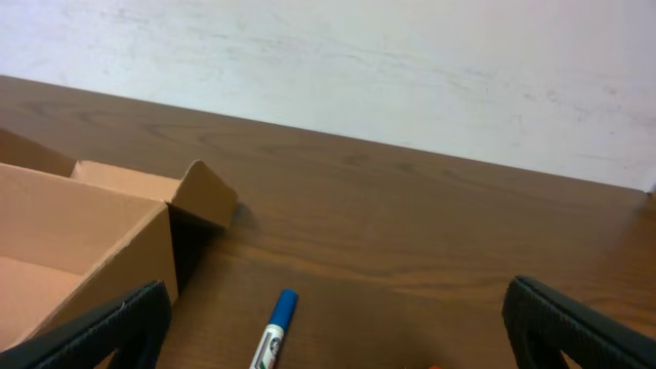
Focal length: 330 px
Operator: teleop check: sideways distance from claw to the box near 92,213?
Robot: Left 17.2 centimeters.
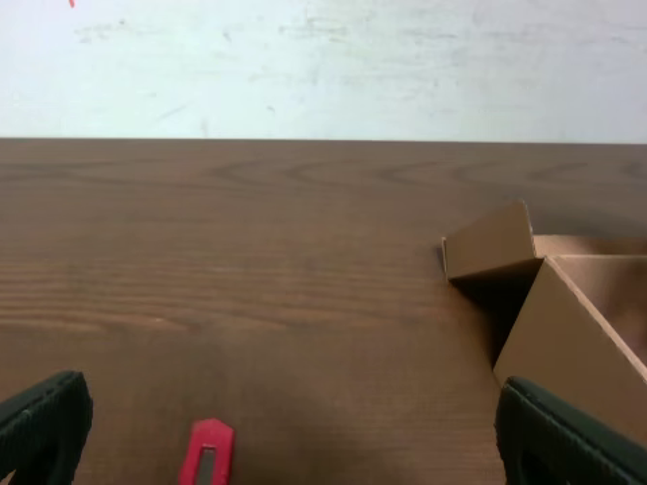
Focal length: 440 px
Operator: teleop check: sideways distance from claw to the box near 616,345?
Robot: Right 14.7 centimeters.
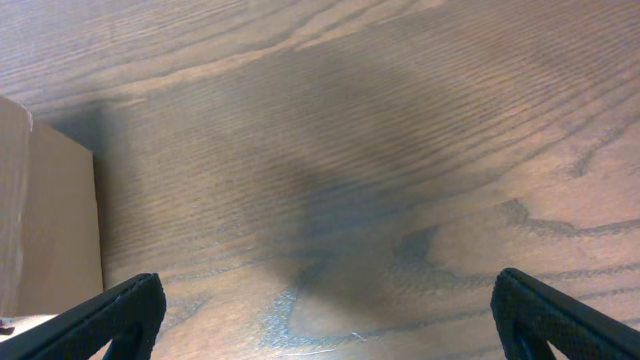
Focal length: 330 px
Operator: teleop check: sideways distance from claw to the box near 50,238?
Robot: Left 16.3 centimeters.
